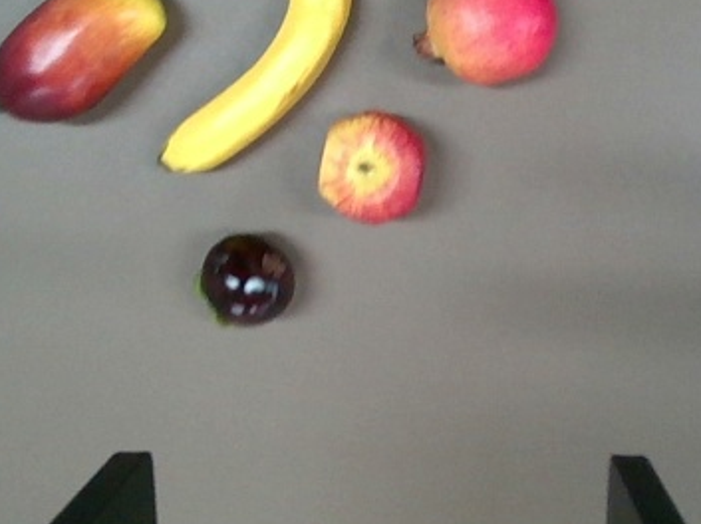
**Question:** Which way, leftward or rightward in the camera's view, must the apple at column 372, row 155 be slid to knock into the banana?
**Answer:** Leftward

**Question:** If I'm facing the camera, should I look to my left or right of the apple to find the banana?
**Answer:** Right

